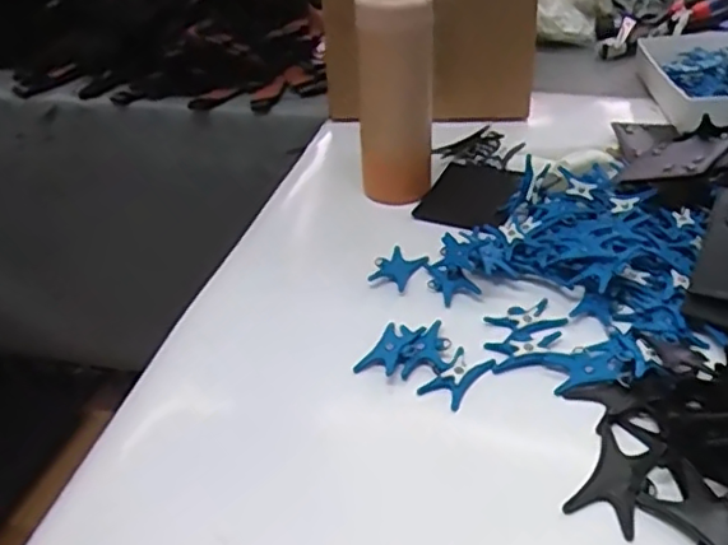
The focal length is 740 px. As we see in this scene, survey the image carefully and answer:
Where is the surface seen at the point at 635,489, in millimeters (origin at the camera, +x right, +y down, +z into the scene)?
(142, 114, 383)

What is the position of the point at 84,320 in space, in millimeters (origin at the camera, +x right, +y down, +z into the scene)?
(-459, 79, 1249)

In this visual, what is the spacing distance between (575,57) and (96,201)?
0.695 metres

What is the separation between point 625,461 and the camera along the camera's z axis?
399mm

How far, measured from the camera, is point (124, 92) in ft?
3.111

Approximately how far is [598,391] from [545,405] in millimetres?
35

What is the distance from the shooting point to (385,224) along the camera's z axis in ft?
2.398

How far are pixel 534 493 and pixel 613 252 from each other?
20.9 cm

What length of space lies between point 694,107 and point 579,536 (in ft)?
1.510

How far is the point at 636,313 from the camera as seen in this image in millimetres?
497

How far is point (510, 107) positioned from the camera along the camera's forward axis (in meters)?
0.798

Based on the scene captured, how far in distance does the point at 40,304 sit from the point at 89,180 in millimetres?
325

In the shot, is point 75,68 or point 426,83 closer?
point 426,83

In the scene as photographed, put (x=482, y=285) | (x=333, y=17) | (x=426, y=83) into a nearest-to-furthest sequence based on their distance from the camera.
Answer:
(x=482, y=285)
(x=426, y=83)
(x=333, y=17)

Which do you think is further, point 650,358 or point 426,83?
point 426,83

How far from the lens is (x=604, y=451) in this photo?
0.406 meters

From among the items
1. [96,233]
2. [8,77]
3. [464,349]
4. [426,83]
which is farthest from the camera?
[96,233]

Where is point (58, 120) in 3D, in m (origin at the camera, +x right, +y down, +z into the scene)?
(-0.377, -0.188, 0.937)

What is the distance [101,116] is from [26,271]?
370 mm

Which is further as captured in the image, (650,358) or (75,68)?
(75,68)

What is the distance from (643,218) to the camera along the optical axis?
0.575 meters

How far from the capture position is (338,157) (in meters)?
0.861

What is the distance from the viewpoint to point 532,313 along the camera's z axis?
50.8 centimetres
